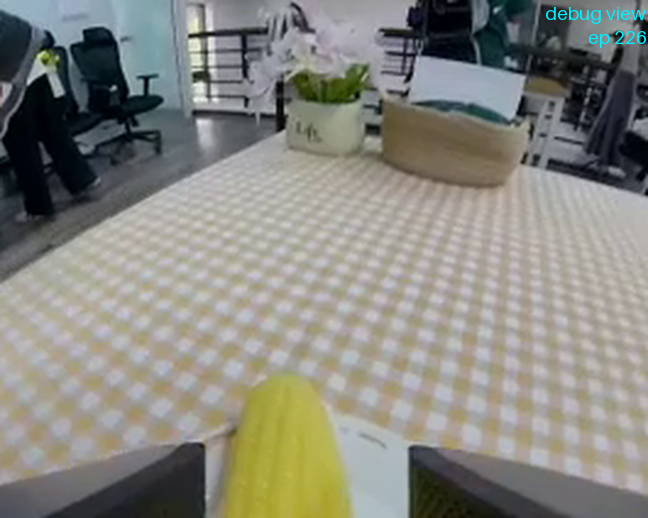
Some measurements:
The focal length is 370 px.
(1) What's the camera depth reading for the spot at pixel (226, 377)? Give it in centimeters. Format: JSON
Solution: {"result_cm": 20.4}
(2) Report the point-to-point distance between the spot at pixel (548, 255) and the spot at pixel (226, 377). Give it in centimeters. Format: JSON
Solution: {"result_cm": 32.3}
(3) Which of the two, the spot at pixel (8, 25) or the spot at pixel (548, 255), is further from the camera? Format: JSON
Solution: {"result": "spot at pixel (548, 255)"}
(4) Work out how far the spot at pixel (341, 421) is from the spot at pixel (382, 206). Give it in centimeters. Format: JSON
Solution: {"result_cm": 28.0}
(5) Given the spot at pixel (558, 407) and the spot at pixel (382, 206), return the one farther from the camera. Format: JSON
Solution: {"result": "spot at pixel (382, 206)"}
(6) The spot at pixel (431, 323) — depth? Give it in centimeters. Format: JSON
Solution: {"result_cm": 25.2}
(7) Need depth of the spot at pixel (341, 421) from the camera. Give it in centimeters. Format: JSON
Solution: {"result_cm": 17.6}
